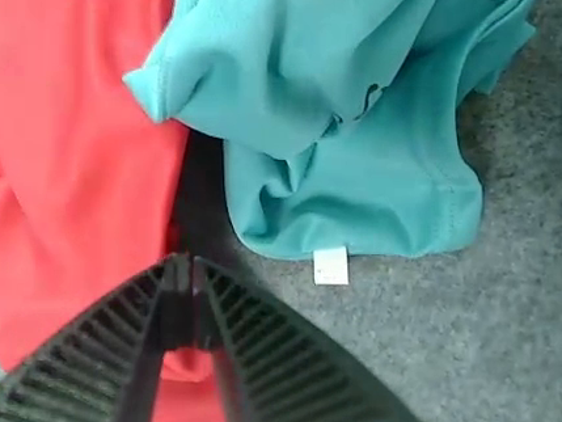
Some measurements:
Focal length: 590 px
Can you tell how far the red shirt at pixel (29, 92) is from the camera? about 0.209 metres
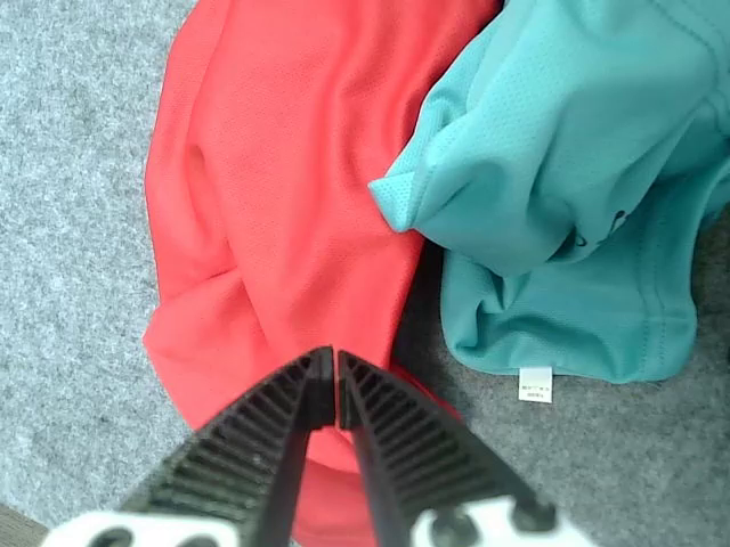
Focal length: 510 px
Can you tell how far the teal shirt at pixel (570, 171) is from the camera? about 0.137 metres
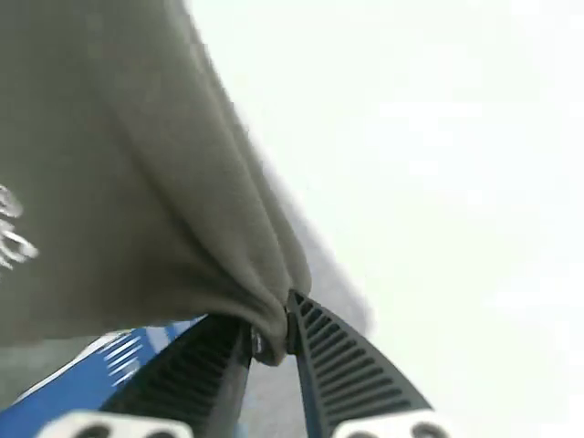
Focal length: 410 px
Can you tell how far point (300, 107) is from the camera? about 0.471 metres
